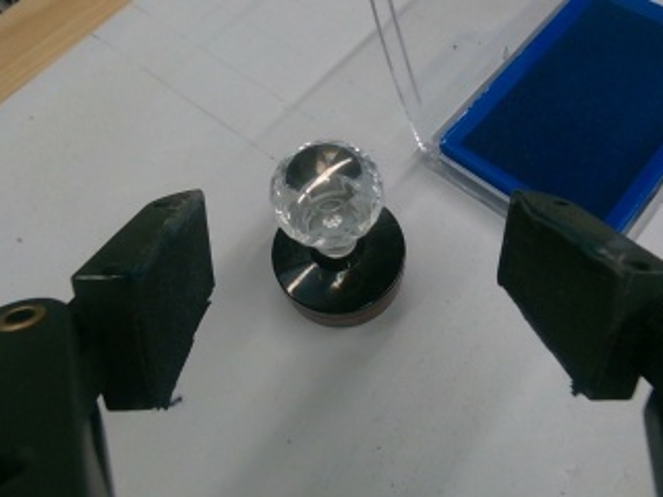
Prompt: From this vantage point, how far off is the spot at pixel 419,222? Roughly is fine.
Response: 202 millimetres

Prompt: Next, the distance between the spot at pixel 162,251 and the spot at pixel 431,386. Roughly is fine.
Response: 127 millimetres

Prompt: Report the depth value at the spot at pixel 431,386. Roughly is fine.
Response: 174 millimetres

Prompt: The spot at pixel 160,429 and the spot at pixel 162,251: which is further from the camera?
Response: the spot at pixel 160,429

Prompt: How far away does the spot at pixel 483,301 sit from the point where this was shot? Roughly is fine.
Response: 185 millimetres

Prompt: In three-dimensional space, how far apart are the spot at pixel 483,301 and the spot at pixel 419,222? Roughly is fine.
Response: 44 millimetres

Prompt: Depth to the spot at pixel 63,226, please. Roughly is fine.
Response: 219 millimetres

